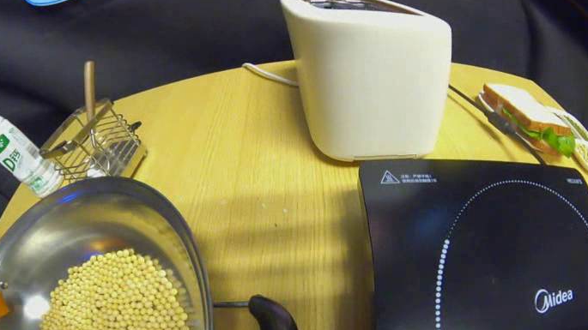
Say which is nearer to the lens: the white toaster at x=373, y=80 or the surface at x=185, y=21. Going with the white toaster at x=373, y=80.
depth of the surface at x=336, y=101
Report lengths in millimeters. The surface at x=336, y=101 sits about 227 mm away.
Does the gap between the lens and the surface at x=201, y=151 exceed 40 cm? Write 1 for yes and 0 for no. 0
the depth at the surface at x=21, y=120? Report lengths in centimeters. The camera is 52.1 cm from the surface at x=21, y=120.
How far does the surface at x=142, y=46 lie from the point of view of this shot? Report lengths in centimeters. I'd say 49.8 cm.
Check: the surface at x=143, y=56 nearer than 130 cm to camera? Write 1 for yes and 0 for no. 1
